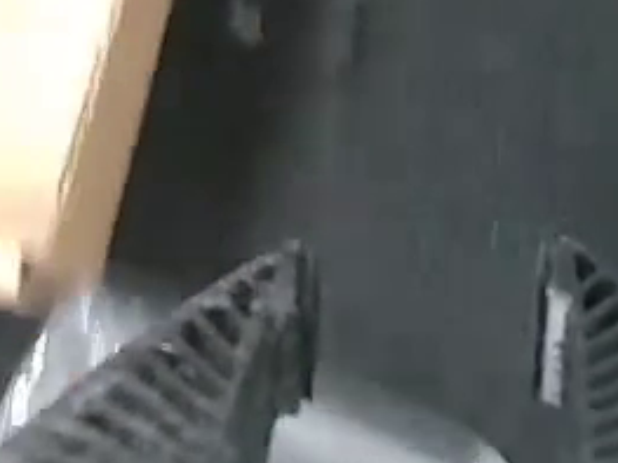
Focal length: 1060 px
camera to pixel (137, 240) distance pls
Roughly 8.8 inches.
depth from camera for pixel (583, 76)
The depth is 8.8 inches.
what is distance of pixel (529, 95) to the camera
8.8 inches or so.
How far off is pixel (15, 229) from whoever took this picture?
Somewhere near 8.7 inches.
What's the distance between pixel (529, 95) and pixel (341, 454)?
Looks like 3.3 inches.
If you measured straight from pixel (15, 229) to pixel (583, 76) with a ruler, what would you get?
Just about 4.8 inches.
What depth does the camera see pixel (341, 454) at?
Roughly 8.8 inches from the viewpoint.
